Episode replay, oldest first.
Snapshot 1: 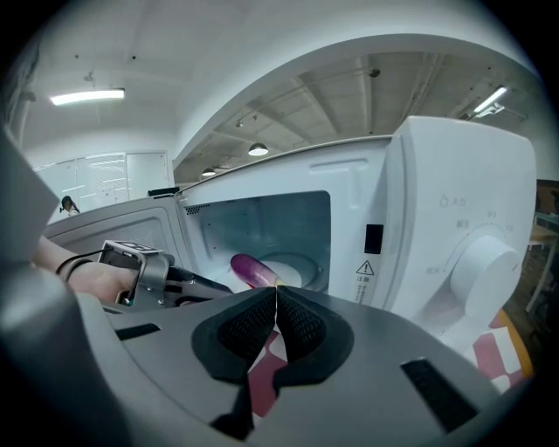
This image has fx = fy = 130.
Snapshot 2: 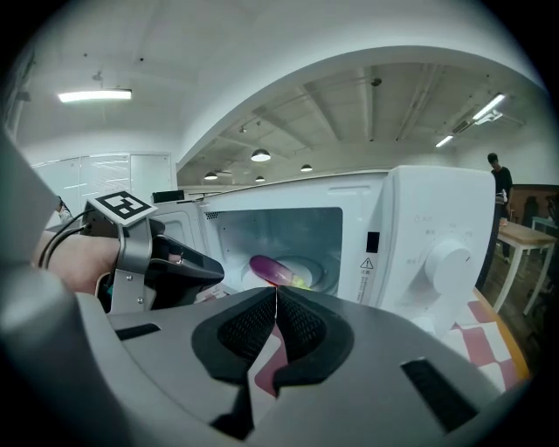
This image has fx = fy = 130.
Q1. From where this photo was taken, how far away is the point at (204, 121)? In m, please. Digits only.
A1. 1.69

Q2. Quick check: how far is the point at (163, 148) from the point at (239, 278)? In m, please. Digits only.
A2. 3.67

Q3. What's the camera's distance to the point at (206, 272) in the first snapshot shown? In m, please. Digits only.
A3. 0.29

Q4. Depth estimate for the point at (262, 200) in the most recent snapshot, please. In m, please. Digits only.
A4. 0.18

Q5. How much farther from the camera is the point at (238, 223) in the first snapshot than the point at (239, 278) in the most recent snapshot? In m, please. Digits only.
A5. 0.09

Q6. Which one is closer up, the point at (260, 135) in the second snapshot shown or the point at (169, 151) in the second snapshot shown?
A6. point at (169, 151) in the second snapshot shown

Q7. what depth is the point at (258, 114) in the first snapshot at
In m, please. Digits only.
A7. 2.97

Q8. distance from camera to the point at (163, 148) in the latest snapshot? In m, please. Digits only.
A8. 2.23

